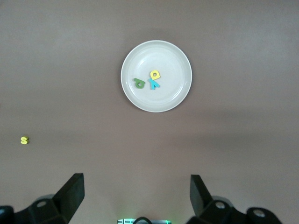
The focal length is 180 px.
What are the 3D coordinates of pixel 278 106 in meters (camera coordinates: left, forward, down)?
(-0.388, 0.541, -0.020)

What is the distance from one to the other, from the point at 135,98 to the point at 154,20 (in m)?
0.222

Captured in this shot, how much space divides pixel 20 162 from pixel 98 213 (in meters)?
0.318

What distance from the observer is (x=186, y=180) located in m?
0.608

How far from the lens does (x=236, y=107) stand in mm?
545

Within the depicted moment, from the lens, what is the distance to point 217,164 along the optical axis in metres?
0.591

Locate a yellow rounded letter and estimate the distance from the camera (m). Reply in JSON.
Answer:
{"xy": [154, 75], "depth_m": 0.523}

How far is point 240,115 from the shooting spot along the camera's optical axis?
0.550 m

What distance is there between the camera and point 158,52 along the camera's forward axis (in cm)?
50.4

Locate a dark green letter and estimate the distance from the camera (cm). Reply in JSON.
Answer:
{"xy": [138, 83], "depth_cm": 52.5}

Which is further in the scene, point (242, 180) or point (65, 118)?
point (242, 180)

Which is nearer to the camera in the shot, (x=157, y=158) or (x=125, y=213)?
(x=157, y=158)

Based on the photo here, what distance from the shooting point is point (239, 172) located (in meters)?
0.597

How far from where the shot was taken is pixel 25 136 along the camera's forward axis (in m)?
0.577

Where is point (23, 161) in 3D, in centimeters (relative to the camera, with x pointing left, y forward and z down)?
(42.6, 60.0, 16.5)

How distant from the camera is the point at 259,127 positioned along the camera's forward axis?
558 millimetres

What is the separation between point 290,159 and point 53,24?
0.830 m

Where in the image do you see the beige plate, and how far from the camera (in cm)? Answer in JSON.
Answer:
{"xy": [173, 60], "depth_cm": 50.7}

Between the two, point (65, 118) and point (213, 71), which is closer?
point (213, 71)

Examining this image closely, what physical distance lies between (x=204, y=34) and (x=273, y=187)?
1.817 feet
